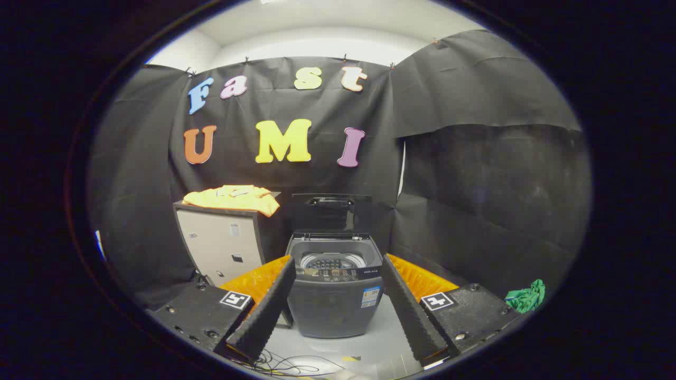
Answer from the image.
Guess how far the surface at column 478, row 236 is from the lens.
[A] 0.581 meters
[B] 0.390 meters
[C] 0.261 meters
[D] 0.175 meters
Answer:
[A]
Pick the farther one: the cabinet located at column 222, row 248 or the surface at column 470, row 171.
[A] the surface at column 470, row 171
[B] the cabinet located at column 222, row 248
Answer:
[A]
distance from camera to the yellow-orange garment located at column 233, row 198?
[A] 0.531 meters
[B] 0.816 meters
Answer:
[A]
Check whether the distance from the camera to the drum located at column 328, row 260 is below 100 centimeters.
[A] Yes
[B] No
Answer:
[A]
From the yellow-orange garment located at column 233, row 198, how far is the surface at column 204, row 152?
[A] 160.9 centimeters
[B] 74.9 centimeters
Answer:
[B]
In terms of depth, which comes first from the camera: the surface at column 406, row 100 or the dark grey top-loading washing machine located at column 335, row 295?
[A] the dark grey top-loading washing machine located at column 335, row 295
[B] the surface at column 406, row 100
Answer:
[A]
